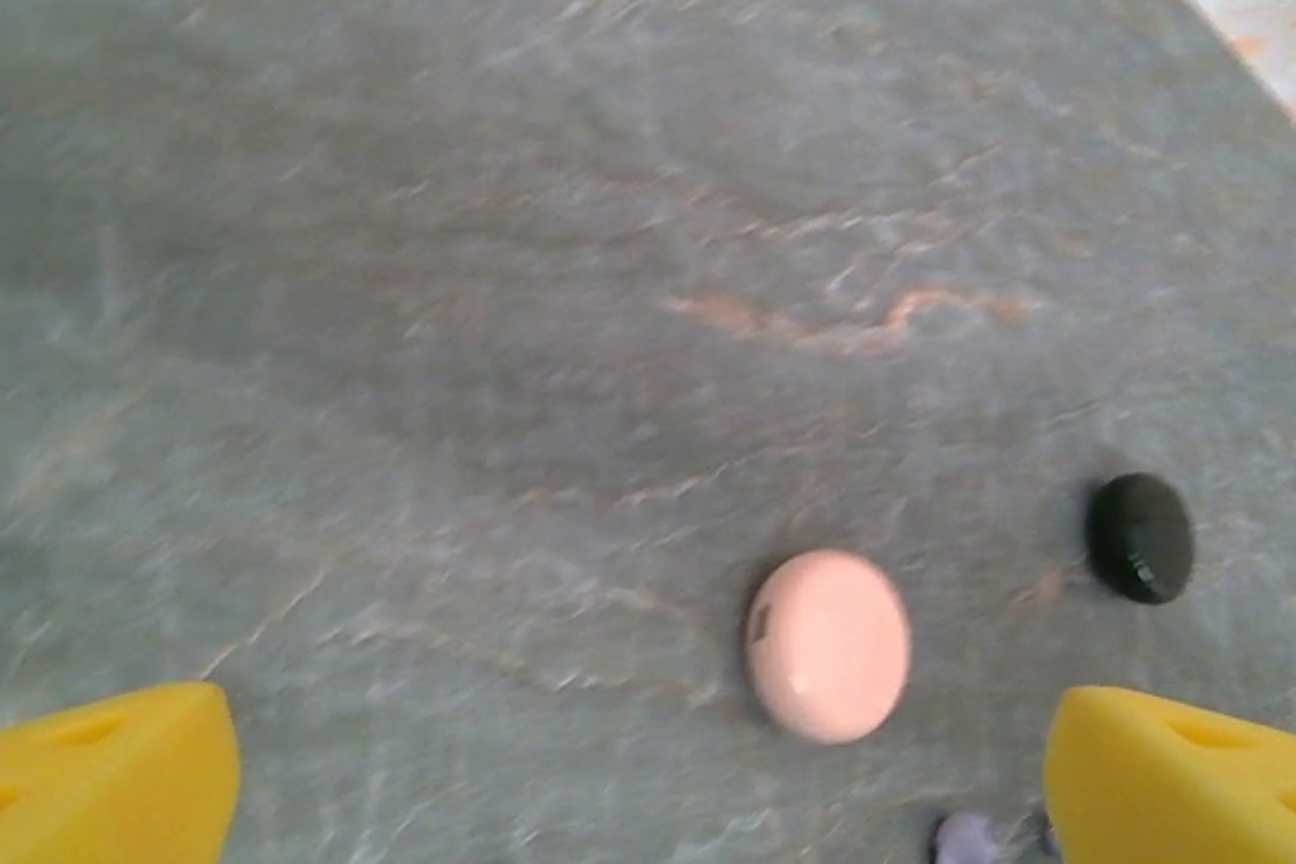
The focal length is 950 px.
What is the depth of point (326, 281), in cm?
20.3
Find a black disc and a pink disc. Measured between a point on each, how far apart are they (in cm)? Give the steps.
Black disc: at (1141, 537), depth ~ 33.9 cm
Pink disc: at (830, 645), depth ~ 24.1 cm
Gap in the image plane ~ 13.5 cm
Depth gap = 33.9 - 24.1 = 9.8 cm
Total distance = sqrt(gap in the image plane**2 + depth gap**2) = sqrt(13.5**2 + 9.8**2) = 16.7 cm
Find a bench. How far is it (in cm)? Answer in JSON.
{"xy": [353, 238], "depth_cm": 20.7}
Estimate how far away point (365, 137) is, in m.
0.213
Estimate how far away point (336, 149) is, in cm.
20.9
